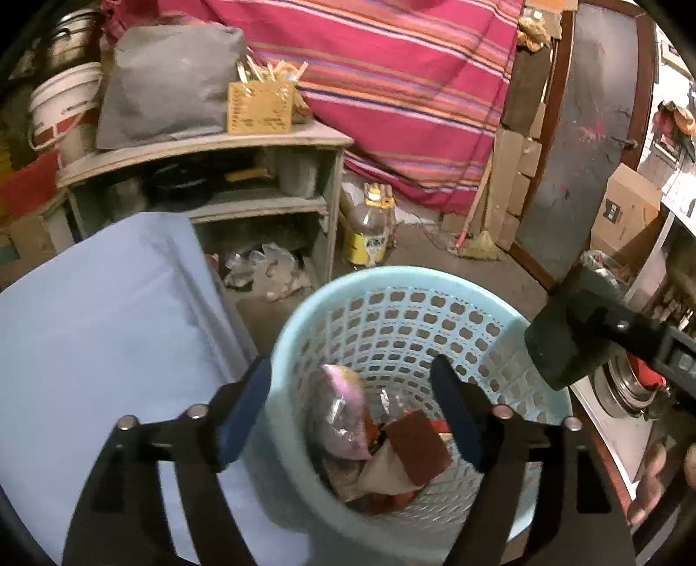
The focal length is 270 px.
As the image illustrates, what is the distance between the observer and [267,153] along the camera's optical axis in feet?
2.283

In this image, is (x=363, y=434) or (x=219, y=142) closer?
(x=363, y=434)

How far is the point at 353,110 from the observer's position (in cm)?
83.1

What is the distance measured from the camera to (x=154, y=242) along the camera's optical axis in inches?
10.70

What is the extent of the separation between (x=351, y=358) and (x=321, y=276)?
600 millimetres

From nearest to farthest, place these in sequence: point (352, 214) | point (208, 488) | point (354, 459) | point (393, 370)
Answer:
point (208, 488), point (354, 459), point (393, 370), point (352, 214)

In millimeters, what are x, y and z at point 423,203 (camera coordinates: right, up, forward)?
(387, 426, 1299)

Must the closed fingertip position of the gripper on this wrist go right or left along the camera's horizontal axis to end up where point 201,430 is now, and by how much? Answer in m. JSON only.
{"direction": "left", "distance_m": 0.043}

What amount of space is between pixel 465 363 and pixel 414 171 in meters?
1.042

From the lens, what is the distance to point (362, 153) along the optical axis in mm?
997

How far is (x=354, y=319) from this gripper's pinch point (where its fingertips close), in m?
0.135

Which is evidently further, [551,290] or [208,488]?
[551,290]

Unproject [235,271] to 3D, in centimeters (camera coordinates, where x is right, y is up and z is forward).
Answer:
(-35.5, 4.8, 79.5)

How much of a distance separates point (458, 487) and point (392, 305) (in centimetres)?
24.0

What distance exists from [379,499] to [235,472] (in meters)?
0.219

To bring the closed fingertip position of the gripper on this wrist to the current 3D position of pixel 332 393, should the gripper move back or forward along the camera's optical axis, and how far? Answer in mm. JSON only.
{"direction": "forward", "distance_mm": 104}

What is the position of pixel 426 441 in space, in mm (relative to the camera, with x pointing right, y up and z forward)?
(91, -180, 265)

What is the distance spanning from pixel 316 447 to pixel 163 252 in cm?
27.6

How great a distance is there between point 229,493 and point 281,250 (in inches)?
29.75

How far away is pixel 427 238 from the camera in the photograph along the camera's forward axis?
141.4cm

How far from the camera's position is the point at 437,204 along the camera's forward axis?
1.323 metres

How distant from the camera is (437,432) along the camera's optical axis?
0.905 ft

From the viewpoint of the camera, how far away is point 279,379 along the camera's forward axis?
151 millimetres

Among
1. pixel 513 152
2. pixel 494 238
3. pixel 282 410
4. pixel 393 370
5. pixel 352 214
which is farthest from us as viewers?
pixel 494 238

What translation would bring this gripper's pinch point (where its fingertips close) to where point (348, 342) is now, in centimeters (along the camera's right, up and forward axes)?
(0.0, -2.5, 15.0)

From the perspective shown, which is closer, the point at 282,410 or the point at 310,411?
the point at 282,410

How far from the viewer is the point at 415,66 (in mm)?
761
